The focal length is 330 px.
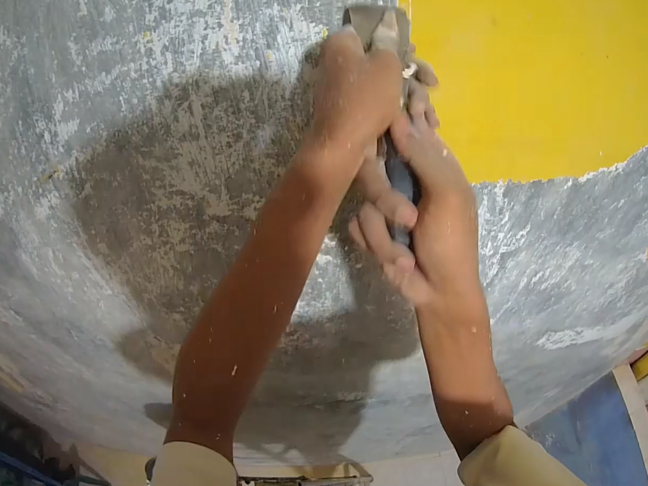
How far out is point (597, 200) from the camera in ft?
1.214

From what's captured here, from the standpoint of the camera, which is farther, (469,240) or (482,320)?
(482,320)

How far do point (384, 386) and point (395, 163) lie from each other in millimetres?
781

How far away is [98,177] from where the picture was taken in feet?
1.052

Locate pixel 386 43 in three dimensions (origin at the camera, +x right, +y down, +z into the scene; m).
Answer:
(0.039, -0.141, 0.195)

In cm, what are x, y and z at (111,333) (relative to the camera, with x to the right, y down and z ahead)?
(-46.4, 18.0, 57.2)

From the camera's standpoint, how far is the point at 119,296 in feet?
1.580

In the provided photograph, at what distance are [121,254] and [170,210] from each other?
5.12 inches

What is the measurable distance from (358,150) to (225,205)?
0.719 feet

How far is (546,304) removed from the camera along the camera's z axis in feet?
1.887

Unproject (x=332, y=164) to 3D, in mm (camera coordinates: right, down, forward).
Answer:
(4, -47, 193)

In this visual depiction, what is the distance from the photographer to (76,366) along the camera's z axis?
2.374ft

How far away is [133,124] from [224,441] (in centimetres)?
31.8

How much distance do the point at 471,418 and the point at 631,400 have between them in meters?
1.827

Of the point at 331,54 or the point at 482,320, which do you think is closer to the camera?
the point at 331,54

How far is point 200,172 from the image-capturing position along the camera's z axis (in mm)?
335

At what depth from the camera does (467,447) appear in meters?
0.310

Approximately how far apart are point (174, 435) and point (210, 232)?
0.245 m

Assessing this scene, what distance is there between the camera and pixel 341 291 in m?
0.496

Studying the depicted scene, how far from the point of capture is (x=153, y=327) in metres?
0.549
